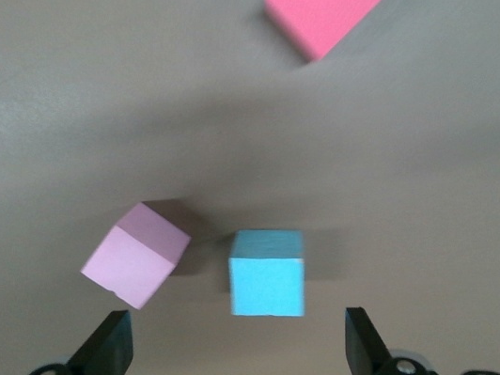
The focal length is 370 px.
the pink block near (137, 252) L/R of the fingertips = left
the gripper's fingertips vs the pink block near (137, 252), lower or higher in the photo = lower
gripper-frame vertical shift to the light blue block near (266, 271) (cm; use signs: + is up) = -3.4
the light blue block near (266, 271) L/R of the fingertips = right
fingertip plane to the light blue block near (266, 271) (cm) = 14.2
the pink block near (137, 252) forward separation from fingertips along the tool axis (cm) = 14.7
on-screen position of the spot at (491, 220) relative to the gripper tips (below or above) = above
